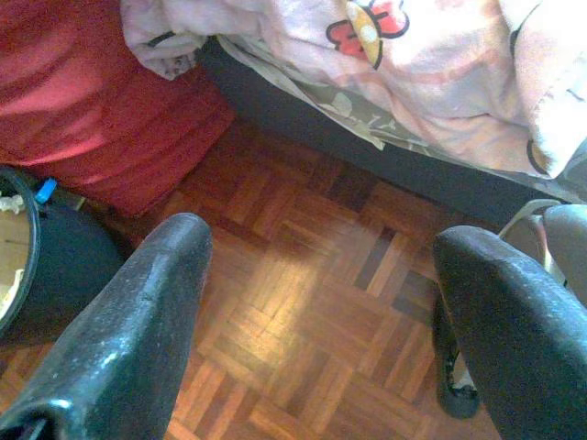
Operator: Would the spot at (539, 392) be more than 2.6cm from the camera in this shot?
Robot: yes
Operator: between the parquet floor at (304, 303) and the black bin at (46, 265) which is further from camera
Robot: It would be the parquet floor.
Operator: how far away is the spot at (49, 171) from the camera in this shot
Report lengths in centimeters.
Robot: The depth is 55cm.
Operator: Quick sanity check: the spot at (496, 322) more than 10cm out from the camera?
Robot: no
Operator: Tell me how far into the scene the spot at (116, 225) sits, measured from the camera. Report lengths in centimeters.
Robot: About 82cm.
